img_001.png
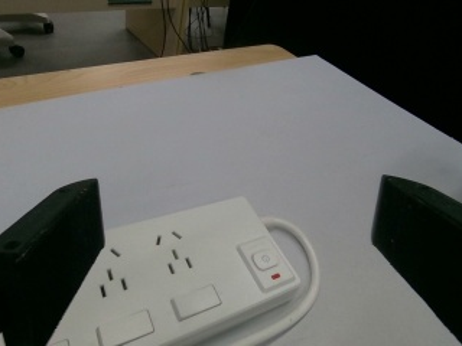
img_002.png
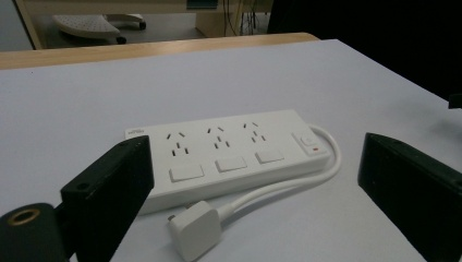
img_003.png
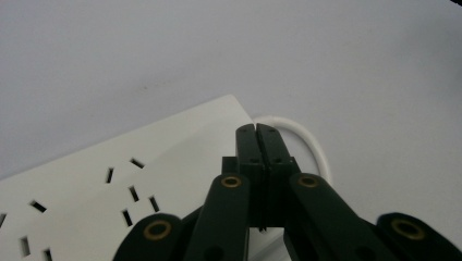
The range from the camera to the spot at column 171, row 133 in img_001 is 34 centimetres.
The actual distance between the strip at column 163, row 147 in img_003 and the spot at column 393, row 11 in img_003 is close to 33 centimetres.
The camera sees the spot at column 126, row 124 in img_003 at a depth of 16 centimetres.
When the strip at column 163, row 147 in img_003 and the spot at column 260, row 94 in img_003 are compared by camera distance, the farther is the spot at column 260, row 94 in img_003.
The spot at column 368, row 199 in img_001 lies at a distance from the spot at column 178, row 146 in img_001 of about 21 centimetres.
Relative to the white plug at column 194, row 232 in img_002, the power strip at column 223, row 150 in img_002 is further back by 7 centimetres.
